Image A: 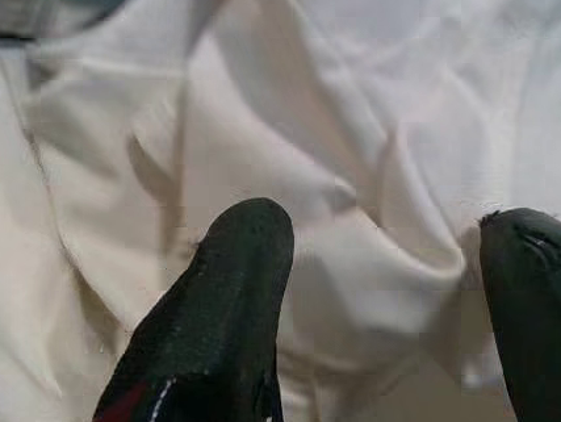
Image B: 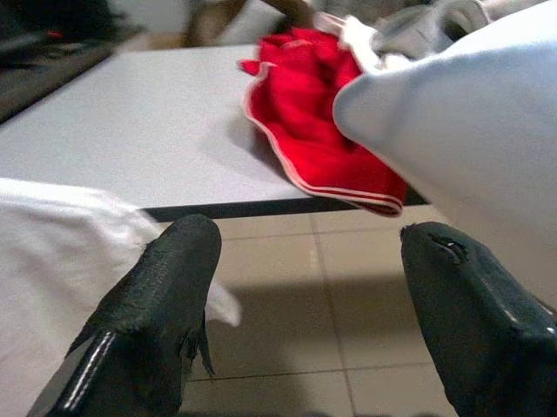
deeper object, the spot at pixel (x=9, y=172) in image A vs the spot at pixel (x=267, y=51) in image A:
spot at pixel (x=9, y=172) in image A
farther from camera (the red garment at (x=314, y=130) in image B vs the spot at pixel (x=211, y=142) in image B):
spot at pixel (x=211, y=142) in image B
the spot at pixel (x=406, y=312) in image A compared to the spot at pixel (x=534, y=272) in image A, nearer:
spot at pixel (x=534, y=272) in image A
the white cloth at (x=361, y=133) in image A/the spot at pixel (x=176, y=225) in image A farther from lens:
spot at pixel (x=176, y=225) in image A
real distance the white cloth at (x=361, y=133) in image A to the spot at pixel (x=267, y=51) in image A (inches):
1.2
